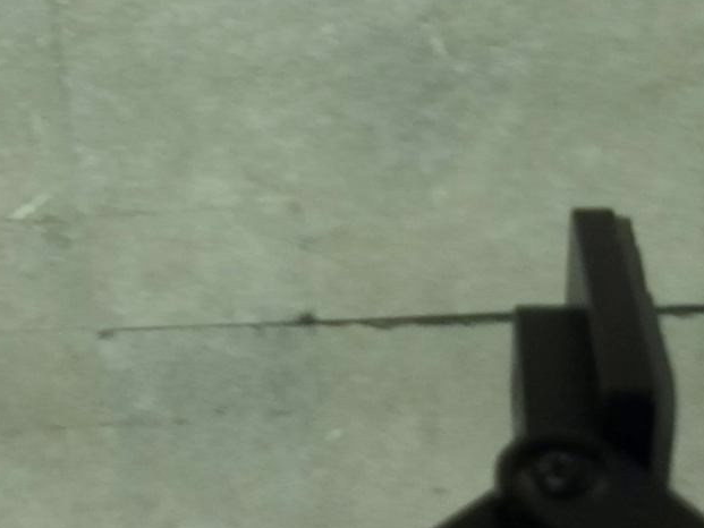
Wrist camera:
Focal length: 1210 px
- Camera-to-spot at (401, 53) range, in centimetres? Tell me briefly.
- Depth: 21.0 cm.
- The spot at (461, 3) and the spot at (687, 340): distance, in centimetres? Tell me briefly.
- About 8.8 cm, straight-line.
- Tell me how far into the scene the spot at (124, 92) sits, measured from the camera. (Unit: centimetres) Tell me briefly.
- 21.3 cm or so.
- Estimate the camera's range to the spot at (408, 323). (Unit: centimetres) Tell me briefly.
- Looks like 24.2 cm.
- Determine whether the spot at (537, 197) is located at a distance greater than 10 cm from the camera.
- yes
